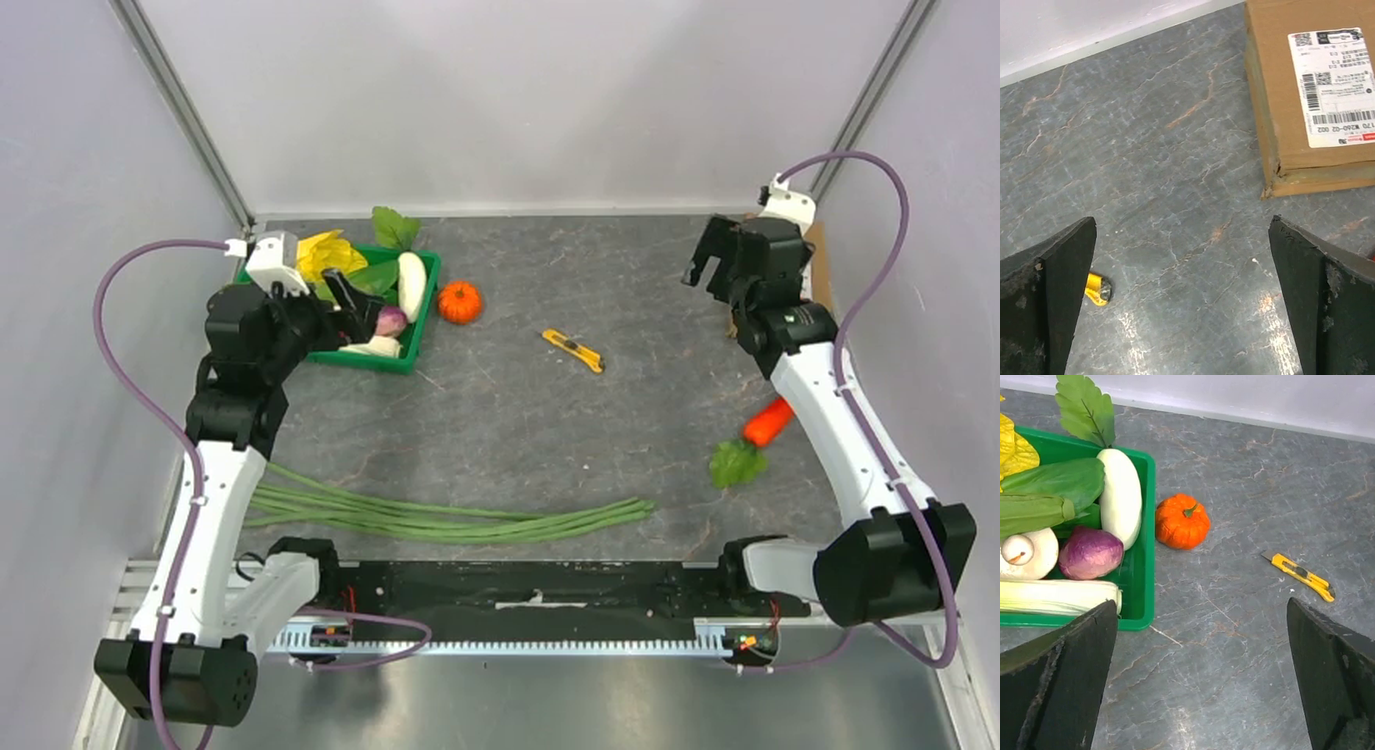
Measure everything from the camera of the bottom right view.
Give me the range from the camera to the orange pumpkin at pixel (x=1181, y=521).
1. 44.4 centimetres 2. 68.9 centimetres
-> 1
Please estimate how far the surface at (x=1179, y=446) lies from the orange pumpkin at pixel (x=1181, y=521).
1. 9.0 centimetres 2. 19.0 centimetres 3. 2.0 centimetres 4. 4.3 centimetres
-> 2
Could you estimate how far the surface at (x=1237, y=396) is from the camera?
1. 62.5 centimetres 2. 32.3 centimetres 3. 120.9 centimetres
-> 1
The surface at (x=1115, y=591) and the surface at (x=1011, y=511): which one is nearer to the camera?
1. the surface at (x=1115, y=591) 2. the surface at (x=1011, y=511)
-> 2
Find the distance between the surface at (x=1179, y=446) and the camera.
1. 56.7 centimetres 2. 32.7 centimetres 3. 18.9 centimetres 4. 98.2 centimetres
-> 1
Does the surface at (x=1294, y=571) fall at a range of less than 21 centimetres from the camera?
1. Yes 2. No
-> 2
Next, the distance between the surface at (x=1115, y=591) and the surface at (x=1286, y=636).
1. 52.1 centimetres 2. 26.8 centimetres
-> 2
